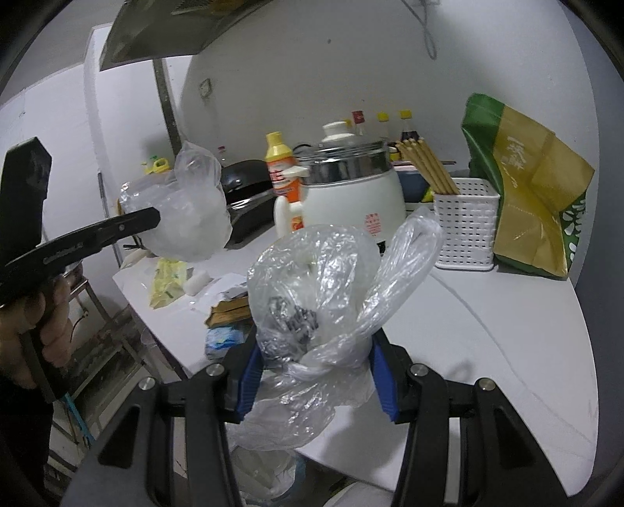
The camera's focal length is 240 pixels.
- So is the surface at (x=479, y=351) further from the camera than 34 centimetres, would you say?
Options: Yes | No
- No
- Depth-wise, which is further back, the surface at (x=252, y=82) or the surface at (x=395, y=275)?
Options: the surface at (x=252, y=82) | the surface at (x=395, y=275)
- the surface at (x=252, y=82)
- Please report the distance between the lens and the surface at (x=368, y=301).
Options: 9.7 centimetres | 21.1 centimetres
- 9.7 centimetres
